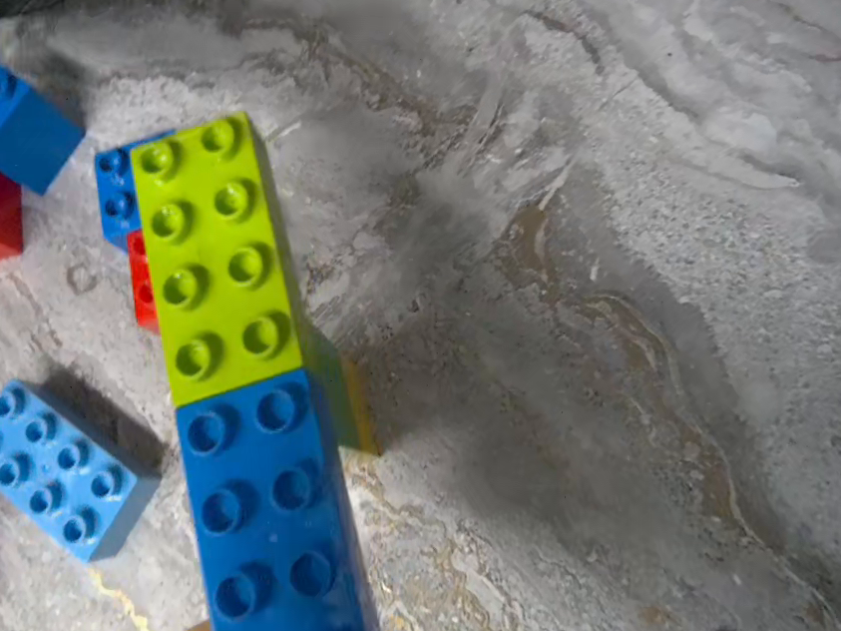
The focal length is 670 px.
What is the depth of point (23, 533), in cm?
25.3
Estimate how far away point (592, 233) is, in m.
0.247
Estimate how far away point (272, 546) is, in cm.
14.4
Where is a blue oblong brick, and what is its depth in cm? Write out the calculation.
Pixel: (277, 550)
Edge pixels: (201, 566), (355, 531)
Apparent size = √((355 - 201)² + (566 - 531)²) = 158 px
True size ≈ 3.4 cm
Distance = focal length × true size / apparent size = 670 × 3.4 / 158 = 14.4 cm
